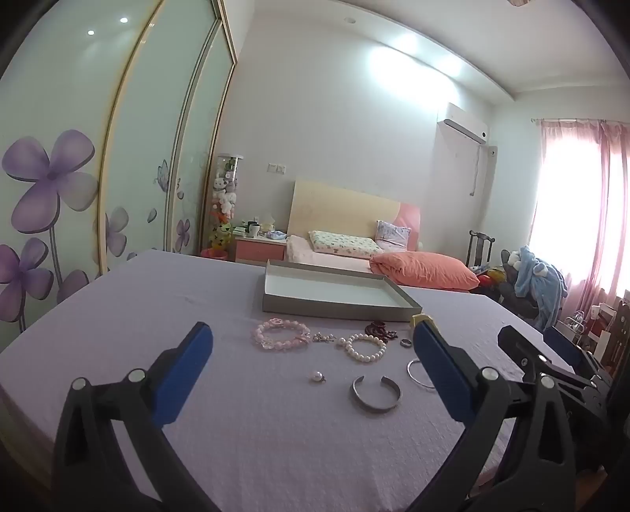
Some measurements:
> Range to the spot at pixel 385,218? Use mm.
2540
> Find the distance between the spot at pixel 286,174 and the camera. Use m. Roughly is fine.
2.32
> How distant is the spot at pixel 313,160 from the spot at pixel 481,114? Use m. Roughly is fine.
2.71
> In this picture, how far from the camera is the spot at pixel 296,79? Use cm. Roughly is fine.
204
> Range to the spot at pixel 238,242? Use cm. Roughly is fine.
208
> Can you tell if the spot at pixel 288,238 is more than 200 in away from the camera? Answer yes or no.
no
